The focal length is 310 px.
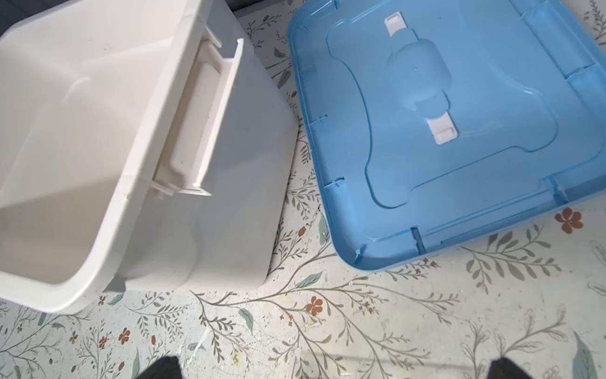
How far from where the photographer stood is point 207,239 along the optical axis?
230 mm

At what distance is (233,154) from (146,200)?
3.16 inches

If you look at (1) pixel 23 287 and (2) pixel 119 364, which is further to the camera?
(2) pixel 119 364

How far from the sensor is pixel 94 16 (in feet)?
1.035

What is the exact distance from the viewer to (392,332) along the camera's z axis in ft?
0.791

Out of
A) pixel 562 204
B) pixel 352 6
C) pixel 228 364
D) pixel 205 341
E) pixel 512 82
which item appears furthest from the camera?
pixel 352 6

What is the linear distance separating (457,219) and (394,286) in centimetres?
7.2

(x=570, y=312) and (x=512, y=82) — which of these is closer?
(x=570, y=312)

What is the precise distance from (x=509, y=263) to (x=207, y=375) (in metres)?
0.284

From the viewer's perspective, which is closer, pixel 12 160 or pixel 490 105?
pixel 490 105

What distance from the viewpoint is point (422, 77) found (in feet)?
0.978

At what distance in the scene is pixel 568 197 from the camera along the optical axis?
0.206 meters

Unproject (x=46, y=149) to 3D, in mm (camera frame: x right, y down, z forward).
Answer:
(-301, -44, 407)

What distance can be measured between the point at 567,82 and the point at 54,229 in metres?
0.551

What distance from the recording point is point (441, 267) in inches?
9.41

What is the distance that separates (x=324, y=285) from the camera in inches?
11.15

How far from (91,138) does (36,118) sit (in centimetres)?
5.6

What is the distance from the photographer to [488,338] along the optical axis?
0.683 ft

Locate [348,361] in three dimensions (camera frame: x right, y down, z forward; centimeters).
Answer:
(3.7, 13.1, 25.0)

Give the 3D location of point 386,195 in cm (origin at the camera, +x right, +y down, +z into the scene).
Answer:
(7.6, 0.5, 27.8)

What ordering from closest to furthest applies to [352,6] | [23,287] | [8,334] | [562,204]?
[23,287], [562,204], [352,6], [8,334]

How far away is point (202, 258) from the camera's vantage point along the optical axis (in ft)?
0.752

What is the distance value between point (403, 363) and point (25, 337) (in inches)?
20.34
